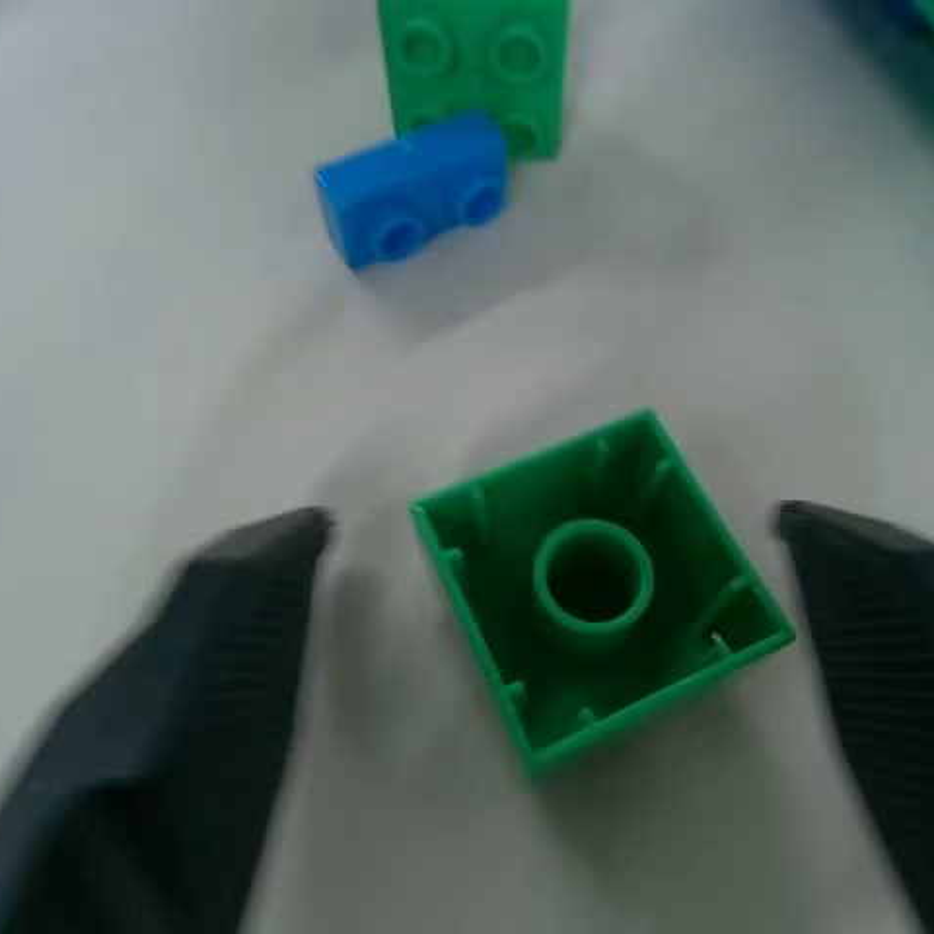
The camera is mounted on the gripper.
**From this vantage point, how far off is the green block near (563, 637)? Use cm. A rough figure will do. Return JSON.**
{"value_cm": 9}

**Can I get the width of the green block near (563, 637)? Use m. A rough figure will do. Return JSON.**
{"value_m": 0.03}

